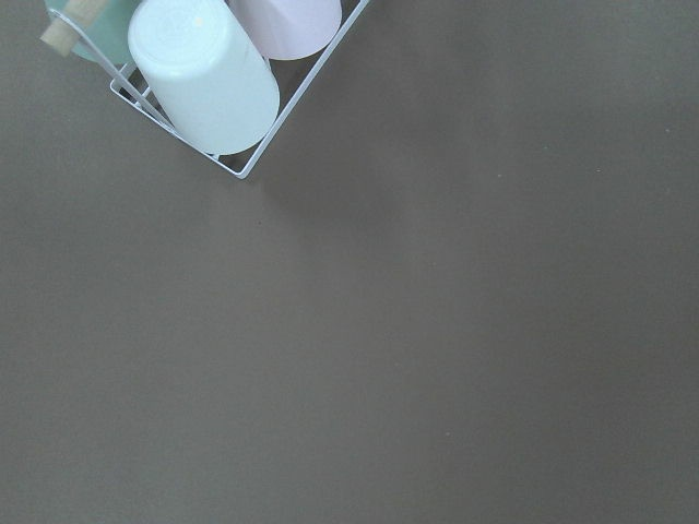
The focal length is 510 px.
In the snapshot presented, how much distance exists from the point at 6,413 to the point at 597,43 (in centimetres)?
58.4

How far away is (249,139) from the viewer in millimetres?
336

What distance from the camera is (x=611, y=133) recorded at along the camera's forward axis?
1.410 feet

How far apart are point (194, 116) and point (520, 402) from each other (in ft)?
1.071

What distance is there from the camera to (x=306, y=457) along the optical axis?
411 mm

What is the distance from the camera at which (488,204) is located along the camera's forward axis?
425 millimetres

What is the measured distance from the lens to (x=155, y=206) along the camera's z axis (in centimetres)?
42.4

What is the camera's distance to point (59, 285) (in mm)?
419

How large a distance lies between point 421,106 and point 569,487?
33.7cm

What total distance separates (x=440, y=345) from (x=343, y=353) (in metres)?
0.080

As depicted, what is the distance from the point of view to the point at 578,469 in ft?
1.351

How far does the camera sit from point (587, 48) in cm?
43.4

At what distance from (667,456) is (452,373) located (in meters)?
0.188

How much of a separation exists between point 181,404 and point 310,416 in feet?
0.346

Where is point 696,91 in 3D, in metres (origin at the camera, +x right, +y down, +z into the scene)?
(0.297, -0.149, 0.432)

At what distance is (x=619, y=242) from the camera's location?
42.4 cm

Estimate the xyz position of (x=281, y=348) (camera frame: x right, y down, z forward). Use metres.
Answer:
(-0.056, 0.069, 0.417)

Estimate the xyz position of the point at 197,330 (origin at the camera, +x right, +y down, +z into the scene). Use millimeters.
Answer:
(-126, 54, 418)
